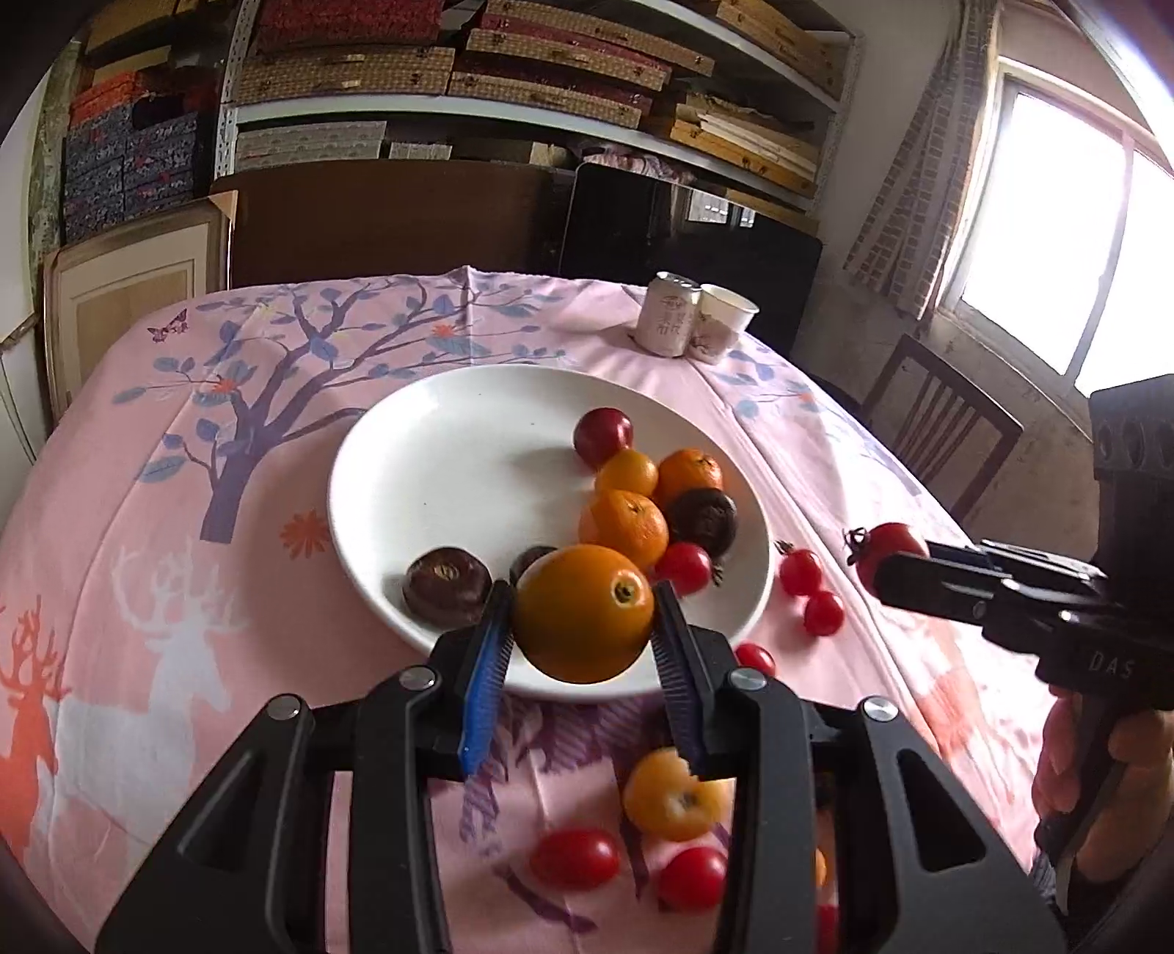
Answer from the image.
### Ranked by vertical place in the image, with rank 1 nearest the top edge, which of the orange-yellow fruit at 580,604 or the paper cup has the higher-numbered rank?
the orange-yellow fruit

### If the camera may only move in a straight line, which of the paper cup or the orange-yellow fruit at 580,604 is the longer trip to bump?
the paper cup

